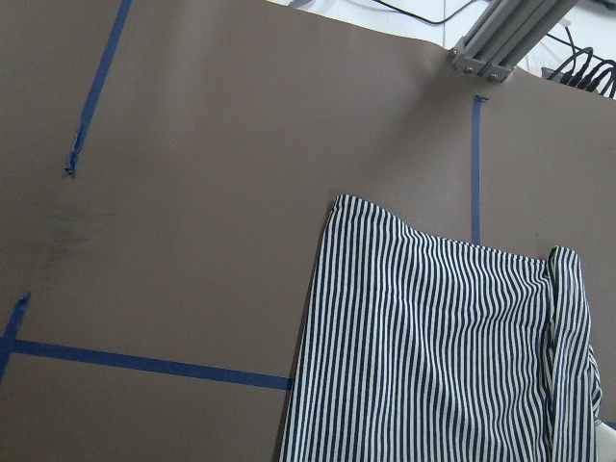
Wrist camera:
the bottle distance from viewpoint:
Bottle not found
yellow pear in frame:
No
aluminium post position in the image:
(495, 43)
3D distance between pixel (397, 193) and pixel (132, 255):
26 centimeters
